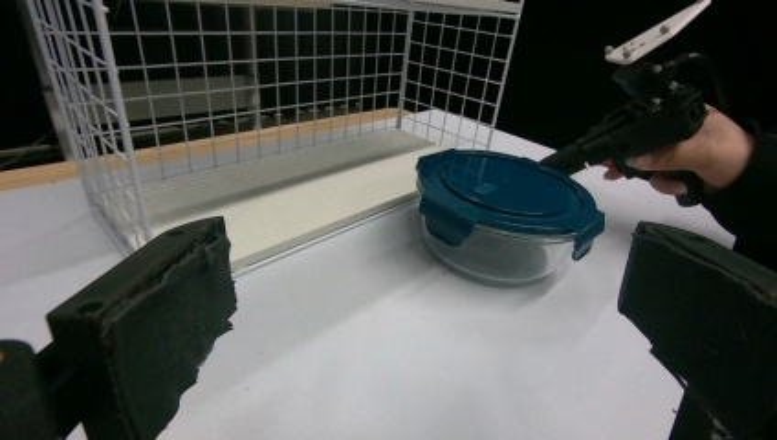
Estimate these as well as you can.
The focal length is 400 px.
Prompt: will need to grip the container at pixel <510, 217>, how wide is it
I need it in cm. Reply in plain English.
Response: The container at pixel <510, 217> measures 14 cm across.

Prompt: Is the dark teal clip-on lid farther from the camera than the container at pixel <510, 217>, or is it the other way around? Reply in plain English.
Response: Of the dark teal clip-on lid and the container at pixel <510, 217>, the one with the larger depth is the dark teal clip-on lid.

